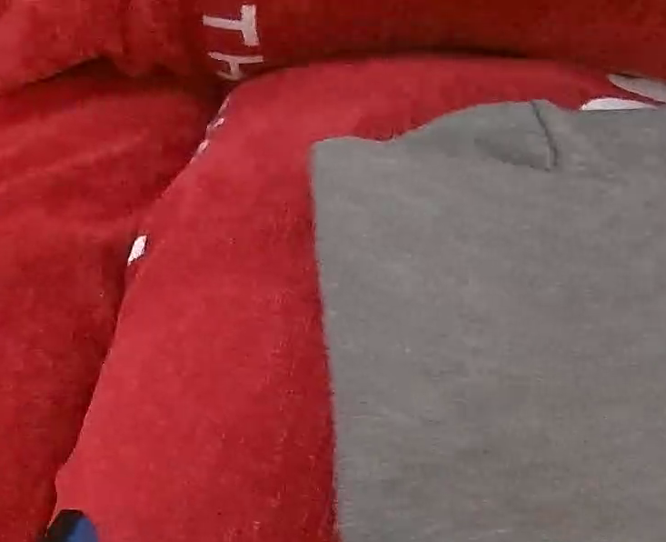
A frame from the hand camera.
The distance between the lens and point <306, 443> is 14.6 cm.
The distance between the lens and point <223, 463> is 14.8 cm.
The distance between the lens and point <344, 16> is 23.8 cm.
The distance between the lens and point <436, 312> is 14.7 cm.
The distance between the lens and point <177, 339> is 18.3 cm.
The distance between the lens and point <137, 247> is 22.6 cm.
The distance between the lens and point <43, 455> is 17.5 cm.
